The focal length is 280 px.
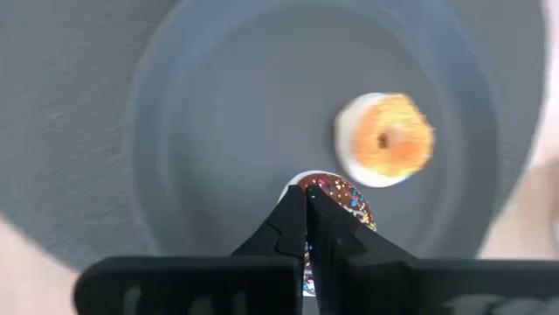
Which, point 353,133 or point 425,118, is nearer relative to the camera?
point 353,133

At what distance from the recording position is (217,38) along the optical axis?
0.463ft

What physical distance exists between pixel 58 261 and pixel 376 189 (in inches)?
6.34

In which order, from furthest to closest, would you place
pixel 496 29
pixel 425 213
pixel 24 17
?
pixel 496 29 > pixel 425 213 > pixel 24 17

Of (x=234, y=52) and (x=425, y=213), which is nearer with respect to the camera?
(x=234, y=52)

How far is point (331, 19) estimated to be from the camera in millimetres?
161

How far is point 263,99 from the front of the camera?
0.489 ft

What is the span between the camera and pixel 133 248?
131 mm

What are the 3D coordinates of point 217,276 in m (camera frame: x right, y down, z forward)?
(-0.007, 0.015, 0.035)

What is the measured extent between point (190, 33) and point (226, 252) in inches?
4.15

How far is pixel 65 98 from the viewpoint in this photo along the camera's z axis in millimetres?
128

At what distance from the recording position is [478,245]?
0.155m

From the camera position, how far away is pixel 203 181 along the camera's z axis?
138 millimetres

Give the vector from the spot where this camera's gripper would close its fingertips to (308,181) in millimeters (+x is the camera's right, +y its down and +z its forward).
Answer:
(3, -8, 15)

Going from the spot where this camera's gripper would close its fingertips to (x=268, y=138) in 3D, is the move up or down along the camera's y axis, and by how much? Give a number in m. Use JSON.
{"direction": "up", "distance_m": 0.029}

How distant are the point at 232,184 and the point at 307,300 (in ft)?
0.233

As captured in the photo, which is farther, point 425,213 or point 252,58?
point 425,213

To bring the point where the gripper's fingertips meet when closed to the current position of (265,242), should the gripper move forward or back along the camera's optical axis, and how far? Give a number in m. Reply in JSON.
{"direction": "back", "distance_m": 0.046}

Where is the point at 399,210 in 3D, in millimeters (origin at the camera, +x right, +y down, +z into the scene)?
(71, 31, 165)

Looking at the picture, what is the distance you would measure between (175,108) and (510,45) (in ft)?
0.757

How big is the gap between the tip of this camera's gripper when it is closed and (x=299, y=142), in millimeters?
51

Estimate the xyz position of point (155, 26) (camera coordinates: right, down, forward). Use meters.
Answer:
(-0.062, -0.065, 0.140)

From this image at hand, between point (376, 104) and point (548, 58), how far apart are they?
6.85 inches

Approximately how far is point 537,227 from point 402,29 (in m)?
0.169

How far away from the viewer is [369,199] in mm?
161

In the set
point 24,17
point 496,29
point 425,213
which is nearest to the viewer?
point 24,17

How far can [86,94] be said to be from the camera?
0.130m
